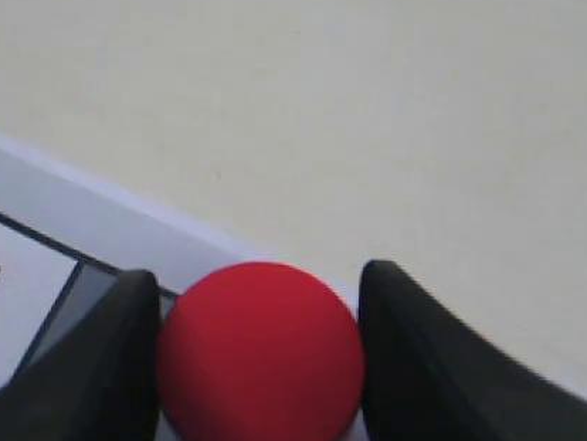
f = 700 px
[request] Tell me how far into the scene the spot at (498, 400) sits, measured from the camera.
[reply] The spot at (498, 400) lies at roughly 0.077 m from the camera.
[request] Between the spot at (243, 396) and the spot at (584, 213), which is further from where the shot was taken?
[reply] Of the two, the spot at (584, 213) and the spot at (243, 396), the farther is the spot at (584, 213).
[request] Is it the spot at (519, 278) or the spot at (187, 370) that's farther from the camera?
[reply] Between the spot at (519, 278) and the spot at (187, 370), the object deeper in the scene is the spot at (519, 278).
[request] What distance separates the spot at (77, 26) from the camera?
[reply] In camera coordinates, the spot at (77, 26) has a depth of 0.205 m.
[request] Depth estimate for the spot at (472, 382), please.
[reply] The z-distance from the camera to the spot at (472, 382) is 0.081 m.
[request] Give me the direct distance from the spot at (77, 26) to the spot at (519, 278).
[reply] The distance of the spot at (77, 26) from the spot at (519, 278) is about 0.143 m.
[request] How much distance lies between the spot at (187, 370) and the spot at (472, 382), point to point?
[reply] Straight-line distance, the spot at (187, 370) to the spot at (472, 382): 0.050 m.
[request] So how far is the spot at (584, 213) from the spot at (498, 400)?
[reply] Going straight from the spot at (584, 213) to the spot at (498, 400) covers 0.111 m.
